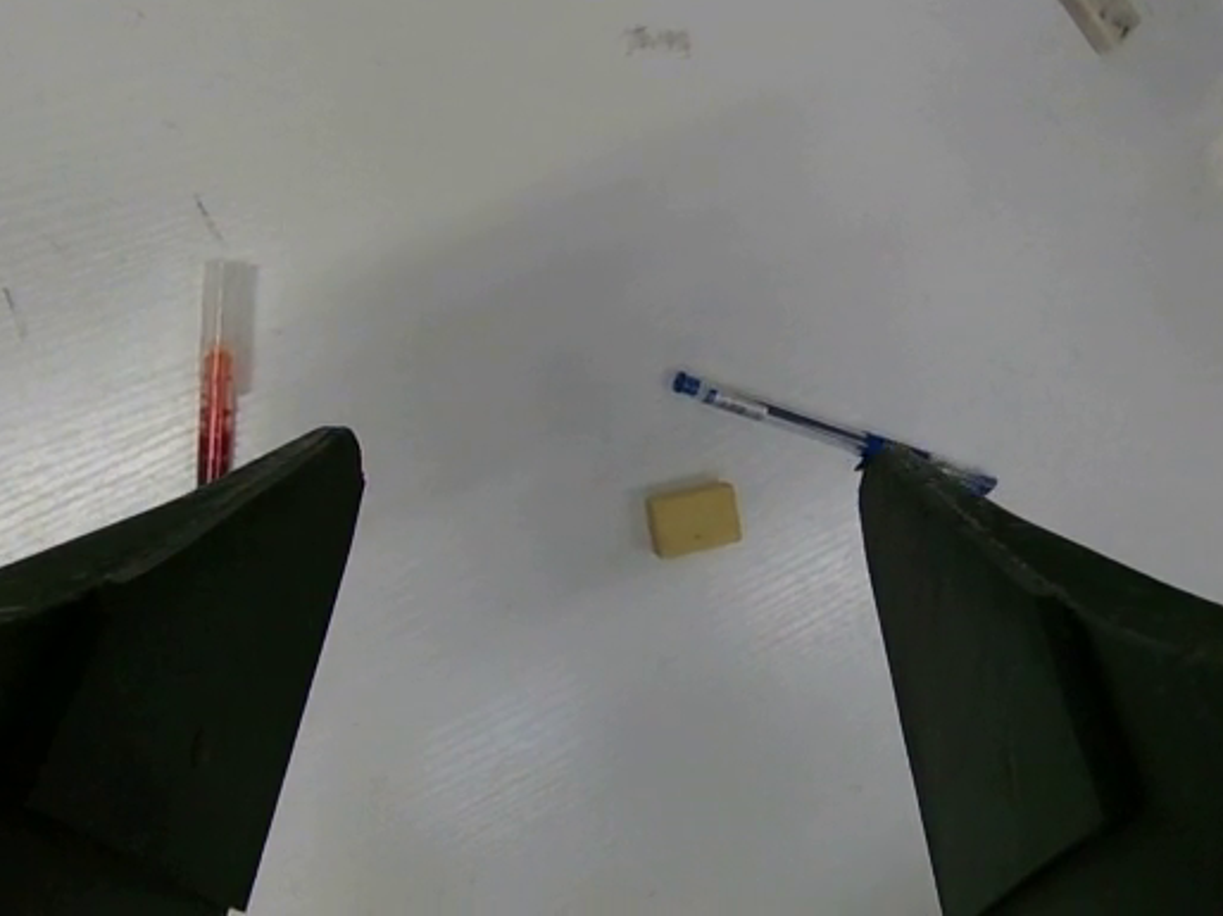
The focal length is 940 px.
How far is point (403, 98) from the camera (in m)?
0.327
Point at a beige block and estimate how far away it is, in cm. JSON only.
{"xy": [693, 522], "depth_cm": 34.7}
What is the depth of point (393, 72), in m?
0.326
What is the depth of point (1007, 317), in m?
0.403
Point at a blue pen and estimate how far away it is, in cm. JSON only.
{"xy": [724, 398], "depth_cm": 36.0}
